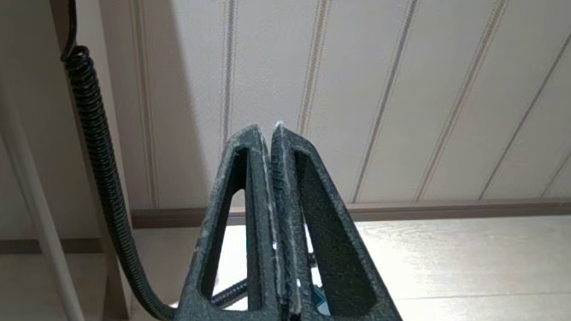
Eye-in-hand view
Relative to pixel (454,83), pixel (417,216) is further back by 25.2 centimetres.
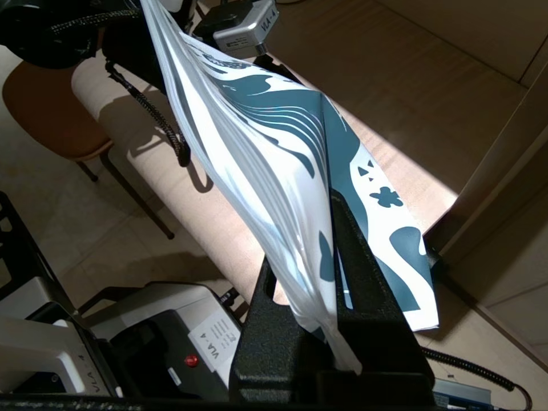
Relative to pixel (435,168), pixel (420,19) is further back by 7.0 centimetres.
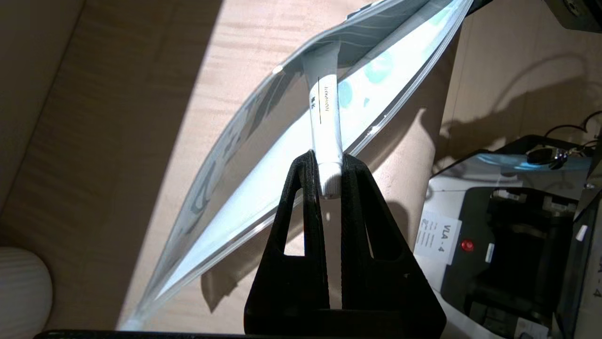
Relative to pixel (131,213), pixel (451,243) is further back by 42.4 centimetres.
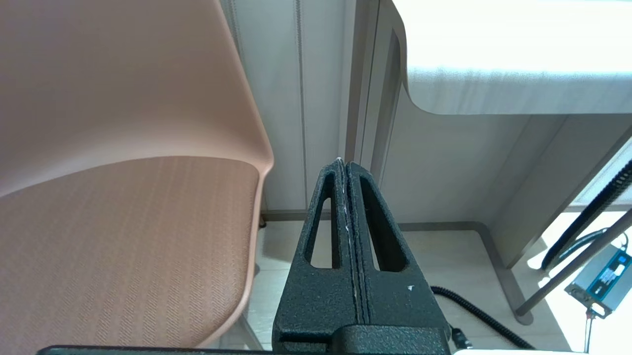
Relative to pixel (556,129), pixel (438,201) is further back by 24.7 centimetres.
